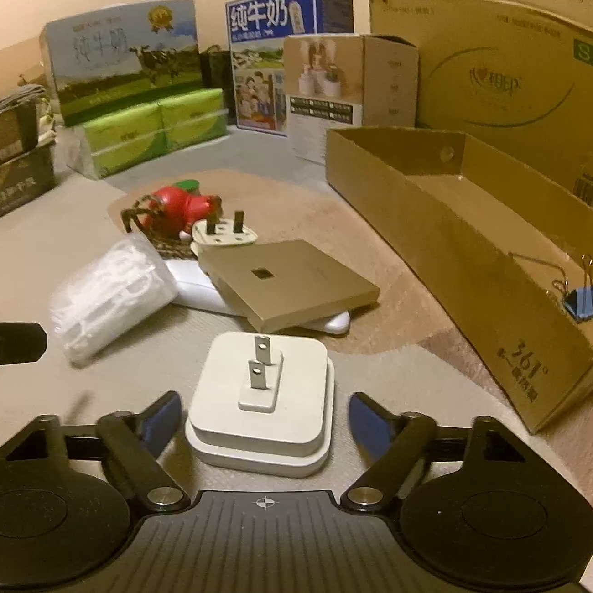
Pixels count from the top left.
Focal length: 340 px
What distance separates the big carton located at 259,27 from the camera? (Unit: inches) No need to be exact. Digits only. 17
Depth of the white two-prong power adapter from the viewer? (Unit: inches) No need to be exact. Digits only. 5
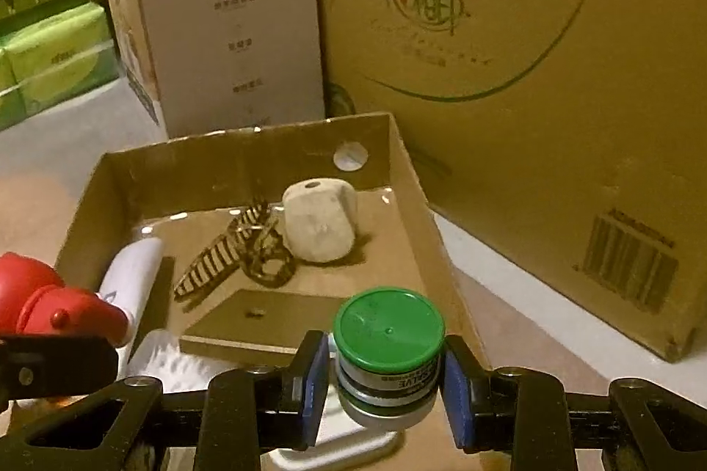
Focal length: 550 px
What distance separates the smaller white box from the camera? (Unit: inches) No need to be exact. Digits only. 14
Depth of the small green-lidded jar from the viewer? (Unit: inches) No need to be exact. Digits only. 5
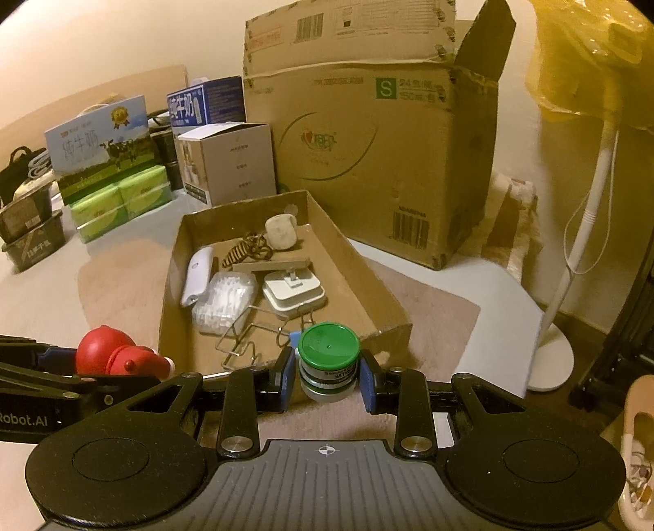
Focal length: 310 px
What distance separates the smaller white box located at 225,163 from the camera? (Unit: inches) No need to be exact. Digits only. 18
Depth of the wooden board from the viewer? (Unit: inches) No need to be exact. Digits only. 55
